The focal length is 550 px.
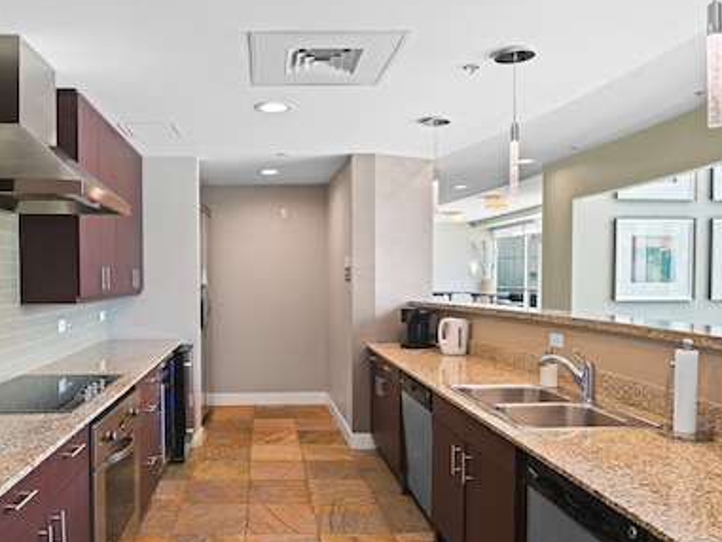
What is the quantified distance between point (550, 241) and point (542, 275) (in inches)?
15.2

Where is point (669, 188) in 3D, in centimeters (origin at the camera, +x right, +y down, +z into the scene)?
(280, -74, 574)

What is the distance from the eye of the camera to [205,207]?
17.2 ft

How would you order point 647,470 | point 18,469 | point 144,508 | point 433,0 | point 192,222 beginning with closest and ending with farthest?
1. point 18,469
2. point 647,470
3. point 433,0
4. point 144,508
5. point 192,222

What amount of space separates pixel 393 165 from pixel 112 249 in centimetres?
243

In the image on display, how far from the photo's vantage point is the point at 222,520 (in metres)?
3.06

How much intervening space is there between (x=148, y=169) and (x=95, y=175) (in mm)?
1328

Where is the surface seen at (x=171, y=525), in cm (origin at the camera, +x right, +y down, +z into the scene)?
(-110, 148, 295)

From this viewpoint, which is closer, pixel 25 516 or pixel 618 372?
pixel 25 516

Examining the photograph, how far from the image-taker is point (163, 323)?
443cm

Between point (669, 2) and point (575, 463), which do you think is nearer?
point (575, 463)

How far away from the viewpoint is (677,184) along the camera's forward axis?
579 centimetres

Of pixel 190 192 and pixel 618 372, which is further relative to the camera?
pixel 190 192

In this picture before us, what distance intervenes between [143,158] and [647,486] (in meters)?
4.15

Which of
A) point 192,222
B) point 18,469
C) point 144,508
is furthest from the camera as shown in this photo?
point 192,222

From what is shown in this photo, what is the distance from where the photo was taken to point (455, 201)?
8844 mm

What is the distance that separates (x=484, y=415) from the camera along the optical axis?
7.31 ft

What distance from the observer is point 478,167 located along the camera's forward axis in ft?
19.6

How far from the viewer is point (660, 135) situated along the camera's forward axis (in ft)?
15.0

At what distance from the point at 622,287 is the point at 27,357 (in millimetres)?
5073

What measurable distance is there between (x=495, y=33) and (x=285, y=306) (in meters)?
3.99

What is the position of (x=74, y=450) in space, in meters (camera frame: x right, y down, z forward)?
(-1.04, 0.65, 1.81)

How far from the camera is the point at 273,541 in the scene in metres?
2.86
